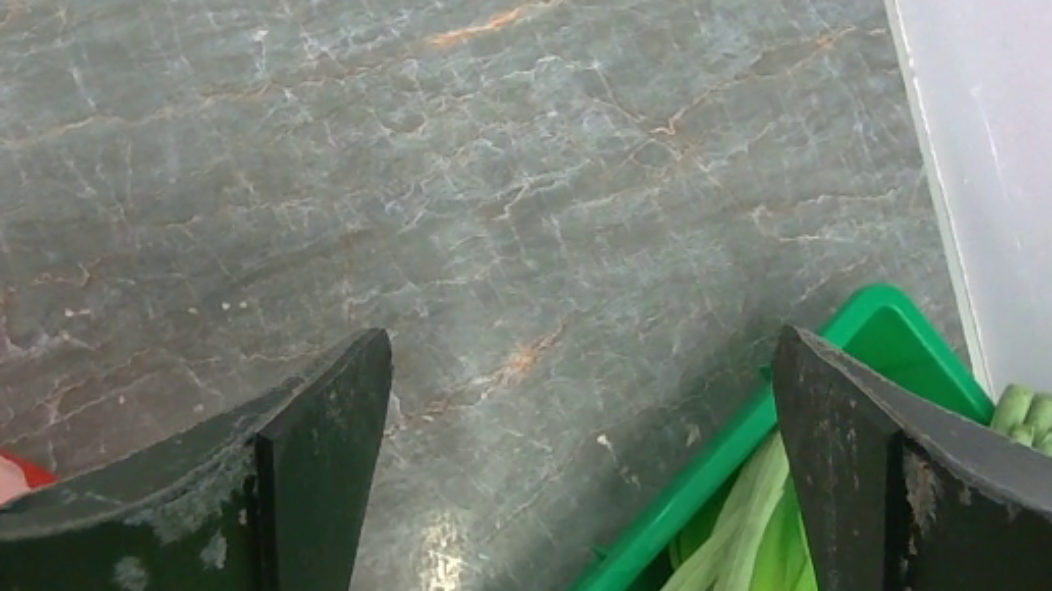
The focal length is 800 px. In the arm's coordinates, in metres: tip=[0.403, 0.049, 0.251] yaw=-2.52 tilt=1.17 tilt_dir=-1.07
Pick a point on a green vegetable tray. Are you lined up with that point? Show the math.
Green vegetable tray: pixel (881, 327)
Spot straight below the gripper: (437, 423)
Gap right in the image ≈ 0.210 m
Gap up in the image ≈ 0.045 m
Image right, in the arm's axes = (cos(yaw), sin(yaw)) = (cos(-2.52), sin(-2.52)) = (-0.813, -0.582)
Image up, in the arm's axes = (-sin(yaw), cos(yaw)) = (0.582, -0.813)
Move = gap right · image right + gap up · image up = 0.210 · (-0.813, -0.582) + 0.045 · (0.582, -0.813) = (-0.145, -0.159) m
Target = tip + move = (0.403, 0.049) + (-0.145, -0.159) = (0.258, -0.110) m
Length of the move = √((-0.145)² + (-0.159)²) = 0.215 m
Lined up (within 0.02 m)? 0.215 ≥ 0.02, so no
